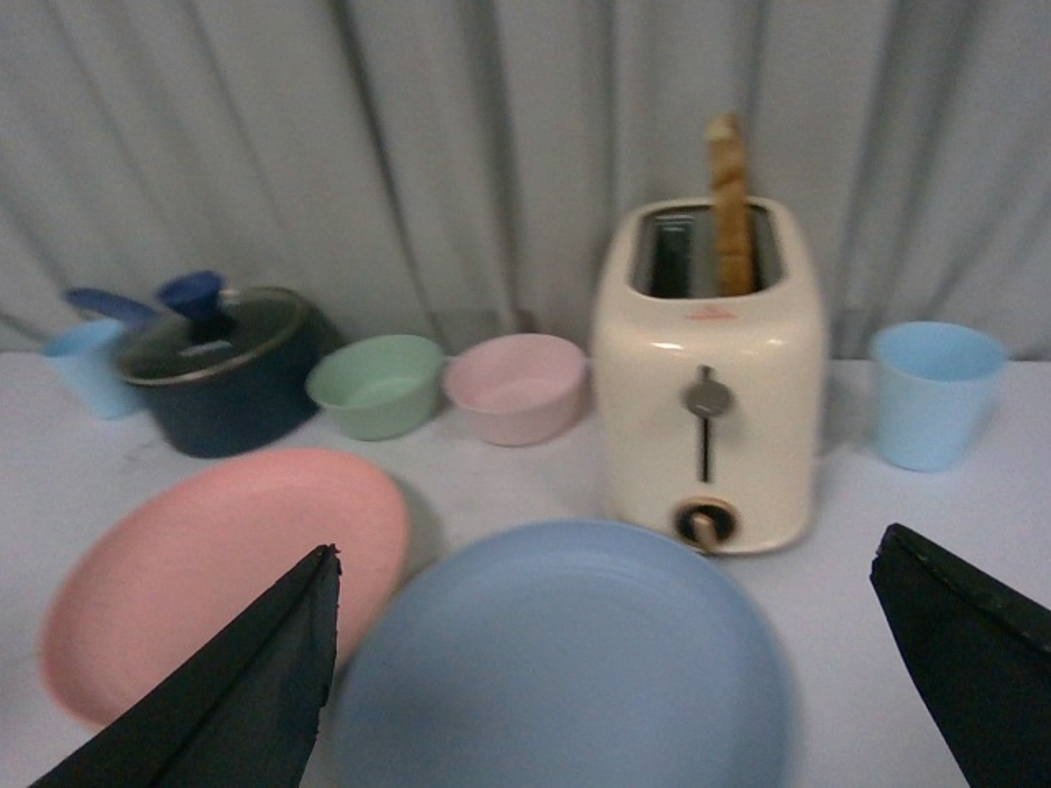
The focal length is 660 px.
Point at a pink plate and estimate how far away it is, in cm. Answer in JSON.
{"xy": [229, 549], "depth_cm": 47.5}
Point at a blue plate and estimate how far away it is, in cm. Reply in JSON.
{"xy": [569, 655], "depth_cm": 36.7}
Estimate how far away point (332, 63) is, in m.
0.48
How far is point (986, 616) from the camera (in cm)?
7.5
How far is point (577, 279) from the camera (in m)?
0.55
